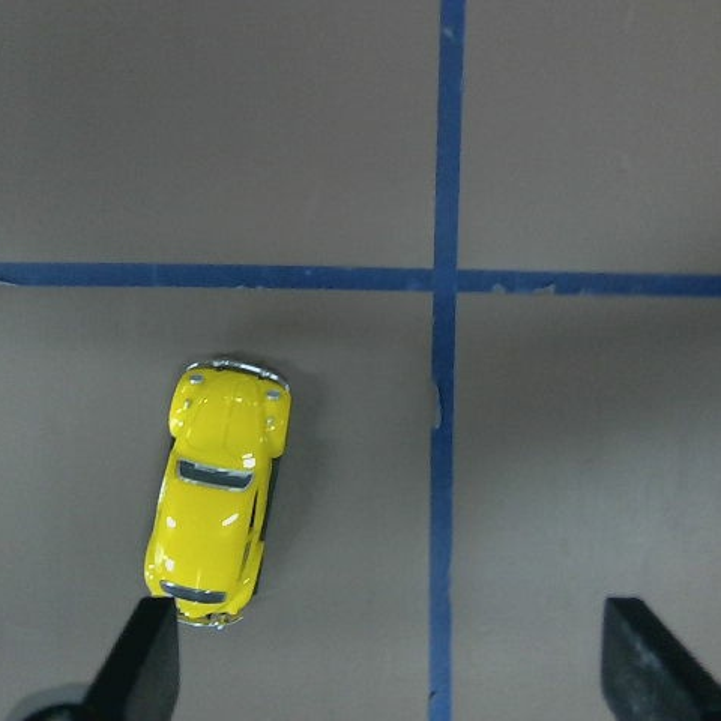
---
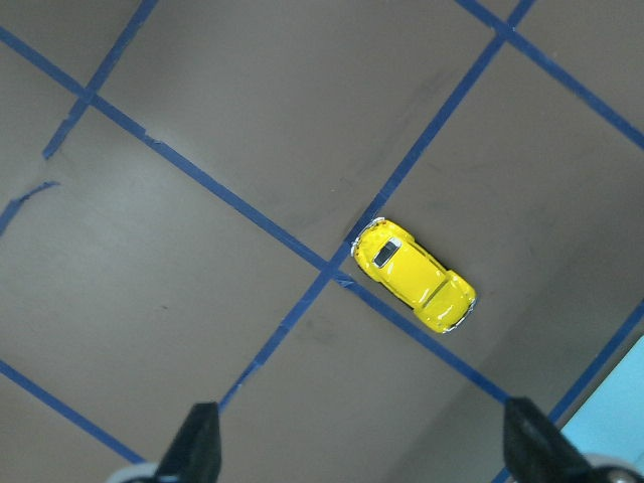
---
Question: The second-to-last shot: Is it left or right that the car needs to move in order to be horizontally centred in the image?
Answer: right

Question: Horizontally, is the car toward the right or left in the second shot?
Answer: right

